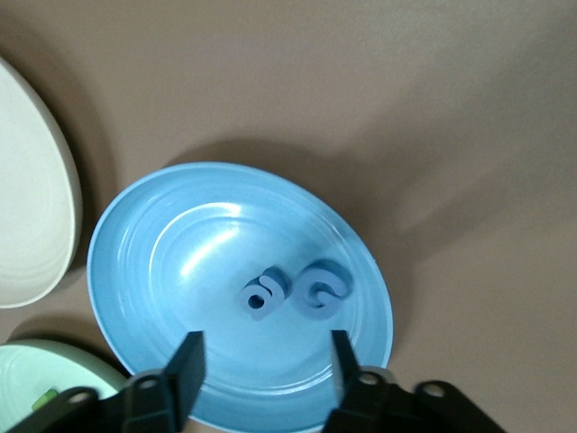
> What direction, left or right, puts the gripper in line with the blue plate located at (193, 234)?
Left
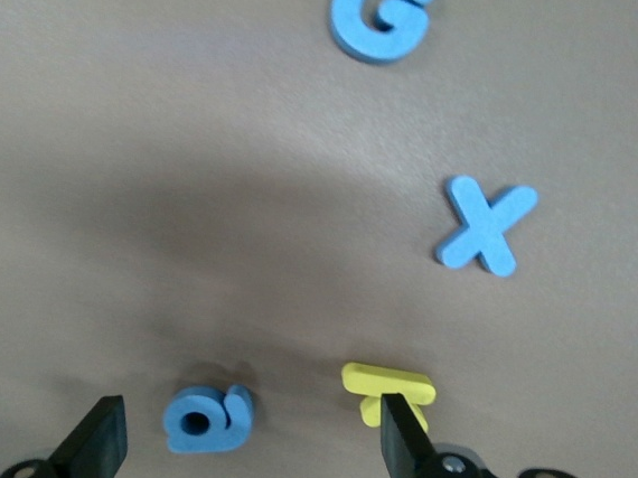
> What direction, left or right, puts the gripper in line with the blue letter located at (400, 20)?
Right
